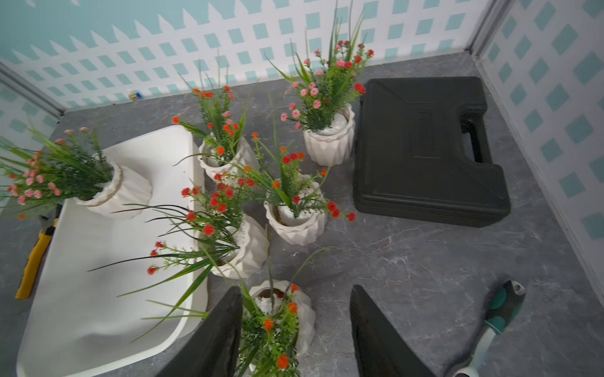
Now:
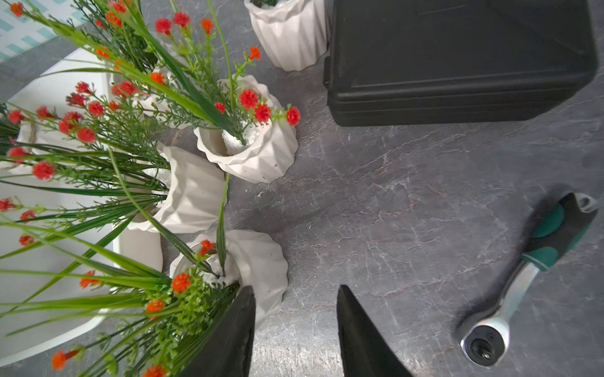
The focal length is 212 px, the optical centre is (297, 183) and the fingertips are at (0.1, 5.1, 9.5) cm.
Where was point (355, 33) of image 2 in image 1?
[375, 159]
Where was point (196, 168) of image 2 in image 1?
[257, 230]
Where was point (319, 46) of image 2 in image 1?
[346, 155]
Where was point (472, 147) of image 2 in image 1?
[447, 240]
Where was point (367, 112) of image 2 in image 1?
[380, 208]
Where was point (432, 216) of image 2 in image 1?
[423, 286]
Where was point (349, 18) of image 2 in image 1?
[371, 150]
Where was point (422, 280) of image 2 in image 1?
[418, 336]
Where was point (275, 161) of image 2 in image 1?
[315, 232]
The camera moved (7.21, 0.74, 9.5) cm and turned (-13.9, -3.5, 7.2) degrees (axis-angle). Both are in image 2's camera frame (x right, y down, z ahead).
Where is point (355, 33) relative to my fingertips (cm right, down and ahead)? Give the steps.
Same point in image 1: (375, 159)
Lens distortion: small, but non-square pixels can throw off triangulation
Depth ~ 19.5 cm
Right of the camera ~ 5.3 cm
Down from the camera ~ -13.0 cm
Offset = (right, down, depth) - fingertips = (5.3, -13.0, 19.5) - (0.1, 5.1, 9.5) = (5.2, -18.1, 10.0) cm
Between the fingers? no
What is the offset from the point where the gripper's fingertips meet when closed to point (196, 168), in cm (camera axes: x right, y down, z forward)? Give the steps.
Same point in image 1: (257, 230)
Lens distortion: small
With the camera's turn undone = (257, 230) rotated by (13.9, 3.5, -7.2) degrees = (274, 181)
Shift in x = 274 - 196 = 78 px
Pixels from centre = 274 - 297 = -23 px
Depth = (focal length * move right - pixels from centre * move ahead) / shift = (212 * 7.21 - (-23) * 9.5) / 78 = (1528.52 - (-218.5)) / 78 = 1747.02 / 78 = 22.4 cm
Right of the camera = (x - centre x) * depth / focal length = (196 - 297) * 22.4 / 212 = -10.7 cm
Down from the camera = (y - centre y) * depth / focal length = (168 - 183) * 22.4 / 212 = -1.6 cm
Offset = (right, down, depth) - fingertips = (-10.7, -1.6, 22.4) - (0.1, 5.1, 9.5) = (-10.8, -6.7, 12.9) cm
Between the fingers? no
